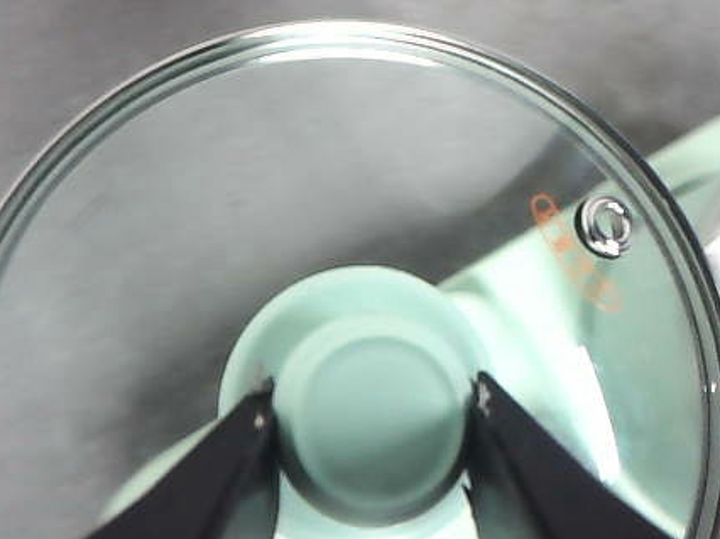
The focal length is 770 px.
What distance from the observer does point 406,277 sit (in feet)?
0.414

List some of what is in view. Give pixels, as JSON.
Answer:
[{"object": "glass lid", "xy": [245, 218]}]

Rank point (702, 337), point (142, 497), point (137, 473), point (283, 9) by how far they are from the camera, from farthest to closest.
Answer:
point (283, 9) → point (137, 473) → point (702, 337) → point (142, 497)

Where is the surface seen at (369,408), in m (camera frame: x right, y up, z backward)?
(0.001, -0.020, -0.110)

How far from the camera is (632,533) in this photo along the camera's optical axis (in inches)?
3.11

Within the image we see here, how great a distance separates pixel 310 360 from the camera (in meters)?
0.111

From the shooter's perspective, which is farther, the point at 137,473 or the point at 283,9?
the point at 283,9

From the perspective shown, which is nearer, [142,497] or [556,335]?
[142,497]

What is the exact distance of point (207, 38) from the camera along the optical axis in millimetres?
378

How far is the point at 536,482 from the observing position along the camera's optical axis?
88 mm

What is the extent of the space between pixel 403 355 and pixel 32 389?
0.296 feet

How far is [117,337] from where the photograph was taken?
369mm

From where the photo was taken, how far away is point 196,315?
374 millimetres

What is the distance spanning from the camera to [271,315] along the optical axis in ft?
0.412

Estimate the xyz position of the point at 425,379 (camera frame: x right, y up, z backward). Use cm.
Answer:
(0.9, -1.6, -11.1)

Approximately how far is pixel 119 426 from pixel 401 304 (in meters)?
0.257

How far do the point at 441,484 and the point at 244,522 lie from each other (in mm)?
28
